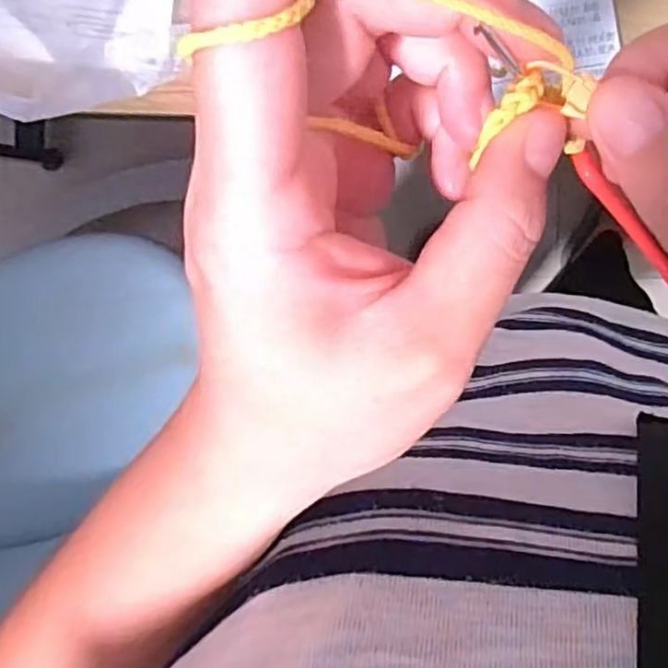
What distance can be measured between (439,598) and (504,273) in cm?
10.5

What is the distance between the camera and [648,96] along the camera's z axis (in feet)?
0.426

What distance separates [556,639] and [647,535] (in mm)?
44

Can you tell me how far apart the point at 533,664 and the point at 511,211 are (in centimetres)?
12.6

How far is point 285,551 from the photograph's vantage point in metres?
0.230

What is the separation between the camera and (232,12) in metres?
0.113

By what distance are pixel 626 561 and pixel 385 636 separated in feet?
0.239

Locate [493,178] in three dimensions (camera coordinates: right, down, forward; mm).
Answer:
(34, -33, 139)

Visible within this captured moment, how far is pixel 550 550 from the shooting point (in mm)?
211

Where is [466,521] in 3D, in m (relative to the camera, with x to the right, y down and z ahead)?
(0.044, 0.057, 0.223)

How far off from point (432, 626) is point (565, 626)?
0.036m

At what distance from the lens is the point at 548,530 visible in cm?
21.9

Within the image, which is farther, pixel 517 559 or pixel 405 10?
pixel 517 559

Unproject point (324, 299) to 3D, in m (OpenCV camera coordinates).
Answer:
(0.000, -0.008, 0.143)

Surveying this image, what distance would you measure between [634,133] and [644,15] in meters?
0.481

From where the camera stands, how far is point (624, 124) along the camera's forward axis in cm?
13.3

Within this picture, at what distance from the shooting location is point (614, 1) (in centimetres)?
51.2

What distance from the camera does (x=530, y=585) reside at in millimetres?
203

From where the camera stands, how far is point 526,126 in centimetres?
14.1
